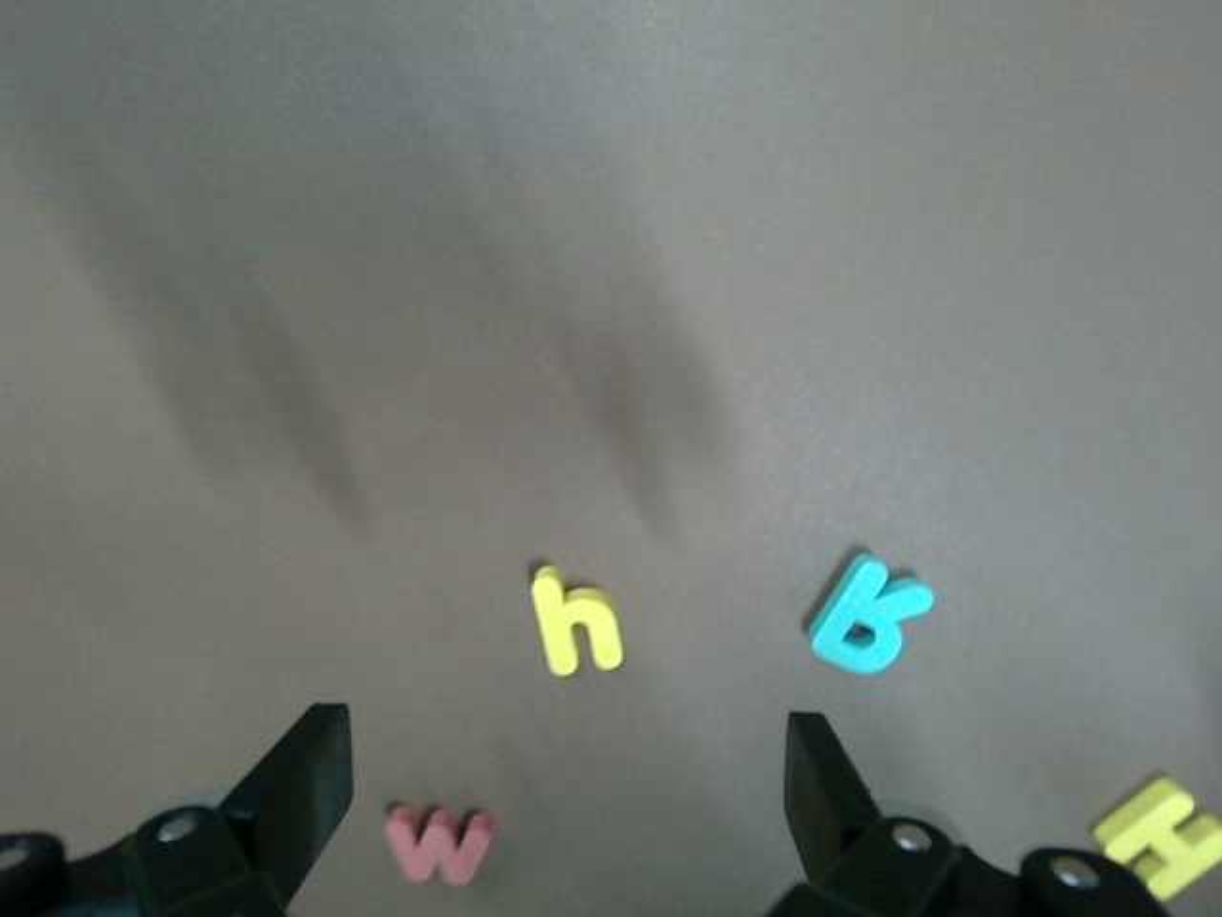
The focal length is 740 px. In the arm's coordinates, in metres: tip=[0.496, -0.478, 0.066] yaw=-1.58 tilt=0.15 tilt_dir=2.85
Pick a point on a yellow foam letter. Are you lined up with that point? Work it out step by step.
Yellow foam letter: pixel (562, 610)
Going straight down, the gripper lands at: (591, 620)
Gap right in the picture: about -0.009 m
Gap up in the picture: about 0.003 m
Picture right, in the arm's axes = (cos(yaw), sin(yaw)) = (cos(-1.58), sin(-1.58)) = (-0.009, -1.000)
Picture up, in the arm's axes = (-sin(yaw), cos(yaw)) = (1.000, -0.009)
Move = gap right * picture right + gap up * picture up = -0.009 * (-0.009, -1.000) + 0.003 * (1.000, -0.009) = (0.003, 0.009) m
Target = tip + move = (0.496, -0.478) + (0.003, 0.009) = (0.499, -0.469) m
Length of the move = sqrt(0.003^2 + 0.009^2) = 0.009 m
Lined up (within 0.02 m)? 0.009 < 0.02, so yes
